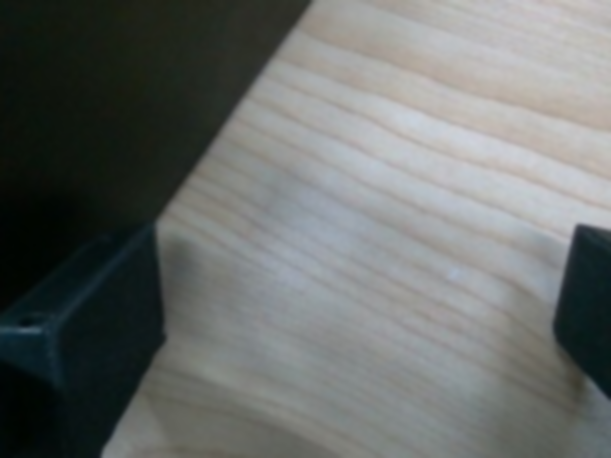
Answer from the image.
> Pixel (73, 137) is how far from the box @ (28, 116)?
about 10 millimetres
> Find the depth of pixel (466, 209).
about 113 millimetres
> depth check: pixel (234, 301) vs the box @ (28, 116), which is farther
pixel (234, 301)
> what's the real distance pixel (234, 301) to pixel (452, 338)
about 44 millimetres
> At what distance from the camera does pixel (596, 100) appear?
about 127 millimetres
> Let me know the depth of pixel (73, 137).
about 76 millimetres
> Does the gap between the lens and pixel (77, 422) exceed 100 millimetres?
no
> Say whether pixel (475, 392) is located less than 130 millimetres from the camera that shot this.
yes
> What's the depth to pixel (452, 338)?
about 99 millimetres
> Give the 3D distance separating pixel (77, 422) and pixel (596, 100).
about 134 millimetres
